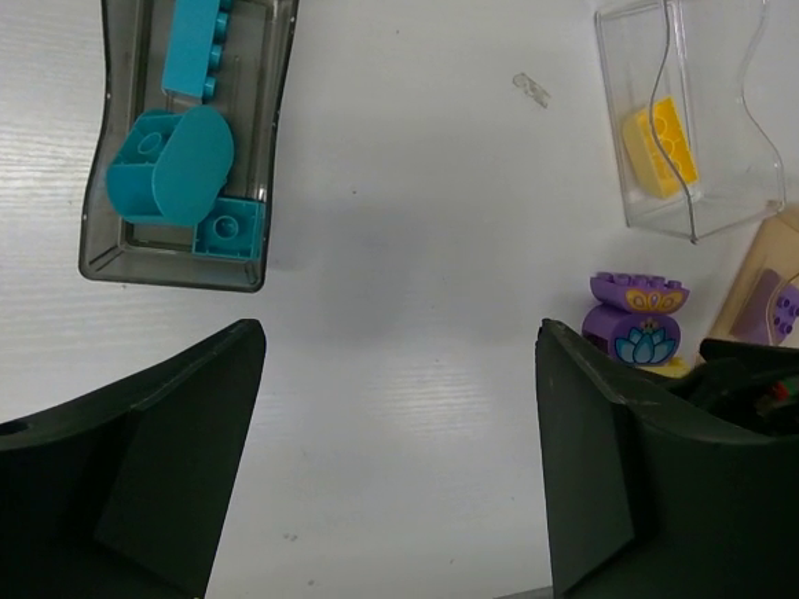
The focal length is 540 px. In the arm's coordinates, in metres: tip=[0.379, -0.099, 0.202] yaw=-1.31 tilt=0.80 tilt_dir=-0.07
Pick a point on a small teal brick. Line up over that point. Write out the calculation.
Small teal brick: at (204, 0)
Where the gripper would land: (294, 260)
Error right in the image: about -0.046 m
Error up in the image: about 0.130 m
Image right, in the arm's axes = (cos(yaw), sin(yaw)) = (cos(-1.31), sin(-1.31)) = (0.258, -0.966)
Image up, in the arm's axes = (-sin(yaw), cos(yaw)) = (0.966, 0.258)
Move = error right * image right + error up * image up = -0.046 * (0.258, -0.966) + 0.130 * (0.966, 0.258) = (0.114, 0.078) m
New position = tip + move = (0.379, -0.099) + (0.114, 0.078) = (0.493, -0.021) m
Distance to move = sqrt(0.114^2 + 0.078^2) = 0.138 m
Lined up already (within 0.02 m)? 0.138 >= 0.02, so no
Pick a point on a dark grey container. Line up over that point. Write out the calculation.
Dark grey container: at (121, 252)
Where the gripper would land: (294, 260)
Error right in the image: about -0.092 m
Error up in the image: about 0.008 m
Image right, in the arm's axes = (cos(yaw), sin(yaw)) = (cos(-1.31), sin(-1.31)) = (0.258, -0.966)
Image up, in the arm's axes = (-sin(yaw), cos(yaw)) = (0.966, 0.258)
Move = error right * image right + error up * image up = -0.092 * (0.258, -0.966) + 0.008 * (0.966, 0.258) = (-0.016, 0.091) m
New position = tip + move = (0.379, -0.099) + (-0.016, 0.091) = (0.363, -0.008) m
Distance to move = sqrt((-0.016)^2 + 0.091^2) = 0.092 m
Lined up already (within 0.02 m)? 0.092 >= 0.02, so no
